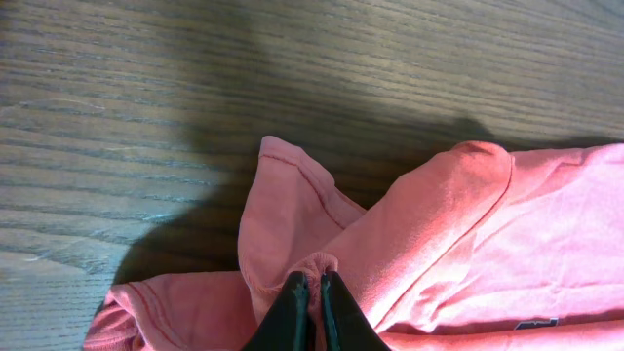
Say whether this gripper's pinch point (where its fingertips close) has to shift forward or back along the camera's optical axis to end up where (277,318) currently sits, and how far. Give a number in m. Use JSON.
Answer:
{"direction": "back", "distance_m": 0.030}

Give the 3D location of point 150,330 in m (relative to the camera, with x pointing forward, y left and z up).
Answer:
(0.167, 0.087, -0.082)

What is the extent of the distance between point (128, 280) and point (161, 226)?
35 millimetres

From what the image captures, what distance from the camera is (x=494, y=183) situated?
0.192 m

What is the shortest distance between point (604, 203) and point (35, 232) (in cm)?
40.9

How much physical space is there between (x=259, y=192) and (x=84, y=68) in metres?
0.110

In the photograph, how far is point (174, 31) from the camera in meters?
0.170

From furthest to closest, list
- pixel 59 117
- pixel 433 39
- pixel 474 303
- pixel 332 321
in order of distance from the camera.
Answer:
pixel 474 303 → pixel 433 39 → pixel 59 117 → pixel 332 321

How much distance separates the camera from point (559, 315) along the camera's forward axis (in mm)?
271

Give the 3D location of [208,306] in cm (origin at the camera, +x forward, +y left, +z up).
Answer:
(17.7, 5.9, -7.3)

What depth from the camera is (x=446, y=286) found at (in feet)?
0.703

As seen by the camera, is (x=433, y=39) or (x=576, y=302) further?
(x=576, y=302)

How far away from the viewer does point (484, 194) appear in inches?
7.44

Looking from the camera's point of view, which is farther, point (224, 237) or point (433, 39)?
point (433, 39)

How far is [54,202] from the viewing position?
163 millimetres

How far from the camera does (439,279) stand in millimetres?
203

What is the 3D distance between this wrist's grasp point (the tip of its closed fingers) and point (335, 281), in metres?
0.014

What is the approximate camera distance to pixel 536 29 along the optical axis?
24.3 centimetres

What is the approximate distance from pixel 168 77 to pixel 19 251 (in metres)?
0.117

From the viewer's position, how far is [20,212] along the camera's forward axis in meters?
0.159

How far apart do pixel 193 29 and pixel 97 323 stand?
0.560 feet

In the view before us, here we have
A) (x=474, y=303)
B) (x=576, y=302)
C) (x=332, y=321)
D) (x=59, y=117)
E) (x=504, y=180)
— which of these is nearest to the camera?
(x=332, y=321)

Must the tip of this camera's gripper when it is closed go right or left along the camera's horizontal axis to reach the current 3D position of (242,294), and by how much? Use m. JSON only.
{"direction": "left", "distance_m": 0.040}

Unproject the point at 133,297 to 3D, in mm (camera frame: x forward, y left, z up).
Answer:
(169, 97, -65)

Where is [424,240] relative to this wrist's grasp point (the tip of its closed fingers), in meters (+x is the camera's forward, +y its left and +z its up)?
(0.080, -0.063, -0.002)

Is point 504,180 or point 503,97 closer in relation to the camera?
point 504,180

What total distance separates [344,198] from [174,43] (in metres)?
0.132
